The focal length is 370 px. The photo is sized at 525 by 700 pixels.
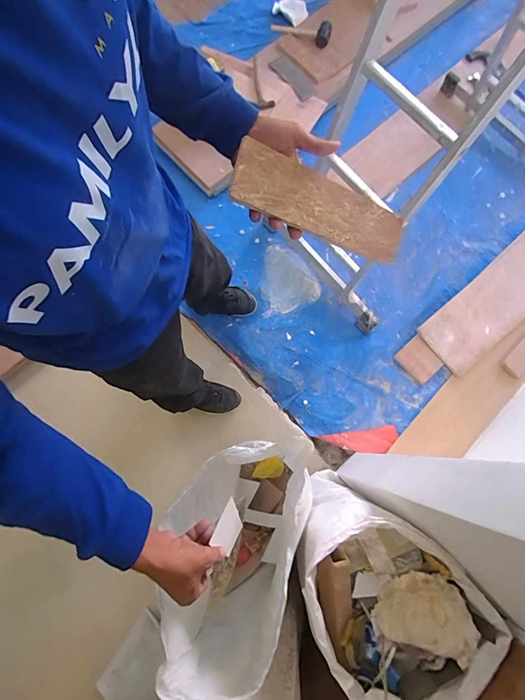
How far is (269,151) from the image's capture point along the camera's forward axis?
506 mm

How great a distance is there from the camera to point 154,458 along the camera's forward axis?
133.6 centimetres

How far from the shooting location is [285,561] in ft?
1.89

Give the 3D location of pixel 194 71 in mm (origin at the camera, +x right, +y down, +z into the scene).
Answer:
(-85, -345, 458)

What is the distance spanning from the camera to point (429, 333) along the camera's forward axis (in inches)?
57.17

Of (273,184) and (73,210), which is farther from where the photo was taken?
(273,184)

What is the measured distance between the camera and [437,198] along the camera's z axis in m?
1.62

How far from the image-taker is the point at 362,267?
1301 millimetres

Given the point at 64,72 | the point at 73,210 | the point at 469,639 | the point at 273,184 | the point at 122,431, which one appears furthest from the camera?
the point at 122,431

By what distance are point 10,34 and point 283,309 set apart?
135.6 centimetres

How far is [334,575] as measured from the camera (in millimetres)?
689

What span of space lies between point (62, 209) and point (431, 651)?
914mm

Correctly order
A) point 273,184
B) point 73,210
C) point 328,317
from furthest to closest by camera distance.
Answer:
1. point 328,317
2. point 273,184
3. point 73,210

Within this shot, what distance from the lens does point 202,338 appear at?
4.880 ft

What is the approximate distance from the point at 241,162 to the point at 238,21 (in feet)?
6.69

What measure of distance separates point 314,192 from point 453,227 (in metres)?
1.34

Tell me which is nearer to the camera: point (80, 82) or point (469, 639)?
point (80, 82)

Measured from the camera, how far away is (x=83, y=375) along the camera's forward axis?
1.36m

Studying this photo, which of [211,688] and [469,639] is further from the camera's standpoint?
[469,639]

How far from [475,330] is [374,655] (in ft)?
3.91

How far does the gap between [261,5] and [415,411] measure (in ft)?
7.03

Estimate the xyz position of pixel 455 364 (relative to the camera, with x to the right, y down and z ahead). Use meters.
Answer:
(0.741, 0.057, 1.423)

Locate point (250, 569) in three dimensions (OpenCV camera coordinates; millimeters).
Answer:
(-33, 608, 1024)
